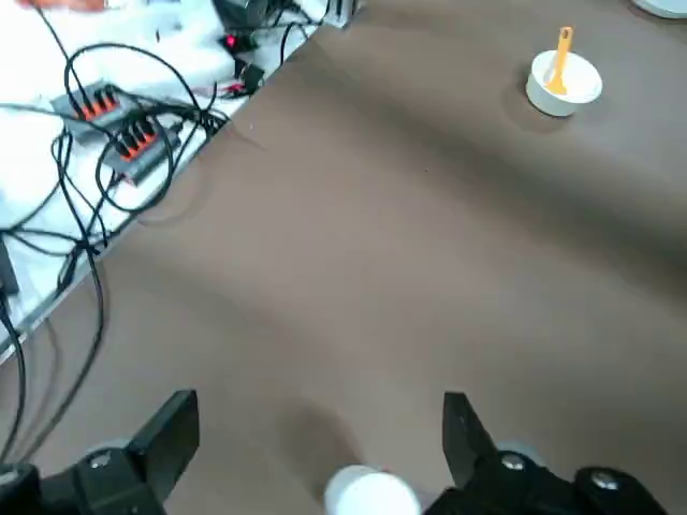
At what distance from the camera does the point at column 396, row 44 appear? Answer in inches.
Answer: Approx. 29.2 in.
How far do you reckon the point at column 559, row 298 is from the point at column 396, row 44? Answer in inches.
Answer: Approx. 20.3 in.
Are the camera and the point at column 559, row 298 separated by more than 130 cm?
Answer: No.
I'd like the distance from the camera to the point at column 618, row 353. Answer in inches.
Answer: Approx. 21.5 in.
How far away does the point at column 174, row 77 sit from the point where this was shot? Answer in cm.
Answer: Approx. 57.8 cm.
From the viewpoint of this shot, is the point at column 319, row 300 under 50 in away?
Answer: Yes.
